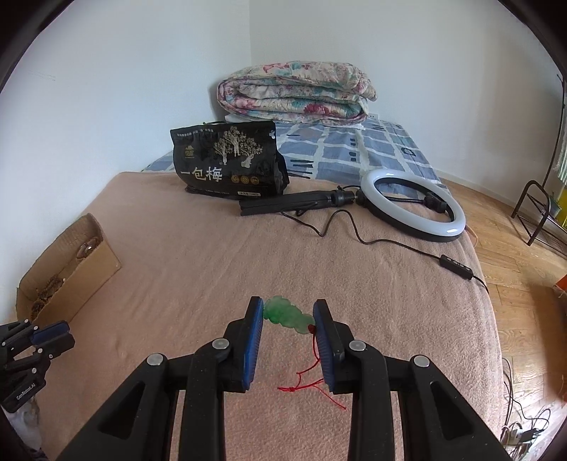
Give the depth of the point at [181, 176] relative to the camera. A rough figure will do. Depth: 42 cm.
does the camera sit more than 50 cm from the point at [411, 159] Yes
Range to the point at [218, 189]? A rough figure will do. Its depth is about 42 cm.
Estimate the distance from the camera to the point at [141, 163]. A rough figure will do. The point at [141, 163] sits about 64 cm away.
